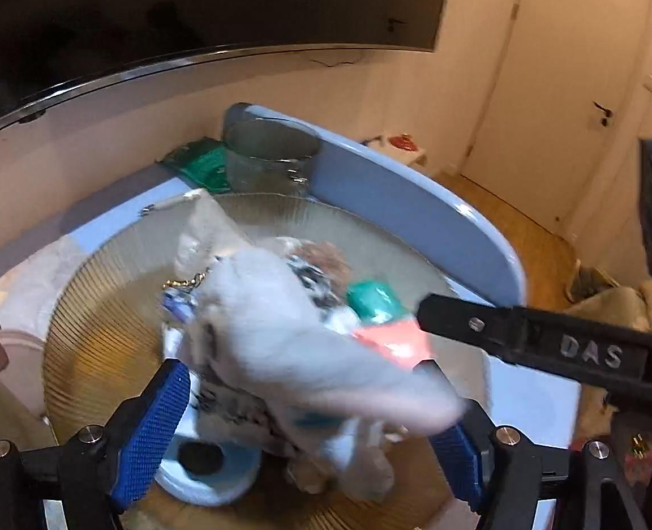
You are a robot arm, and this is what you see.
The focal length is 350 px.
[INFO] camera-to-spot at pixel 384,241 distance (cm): 27.8
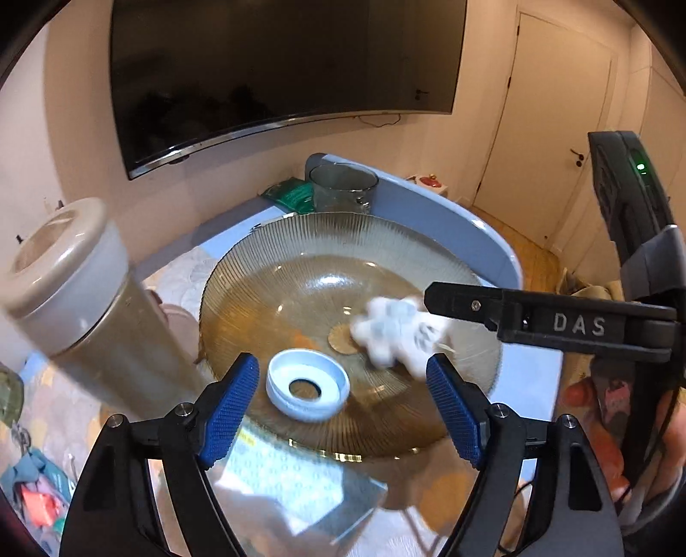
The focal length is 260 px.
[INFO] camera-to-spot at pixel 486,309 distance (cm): 11.2
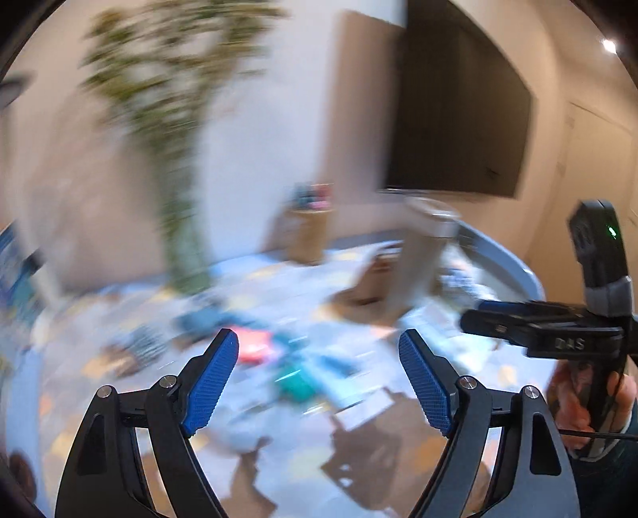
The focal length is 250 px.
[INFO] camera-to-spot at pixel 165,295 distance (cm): 37.3
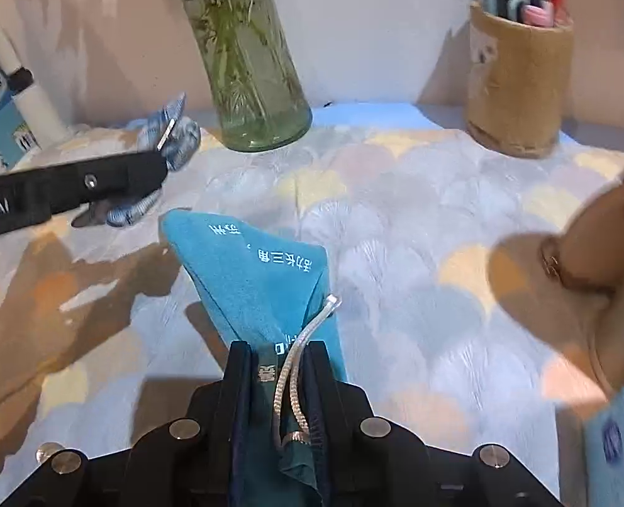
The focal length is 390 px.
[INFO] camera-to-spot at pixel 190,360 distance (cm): 21.5
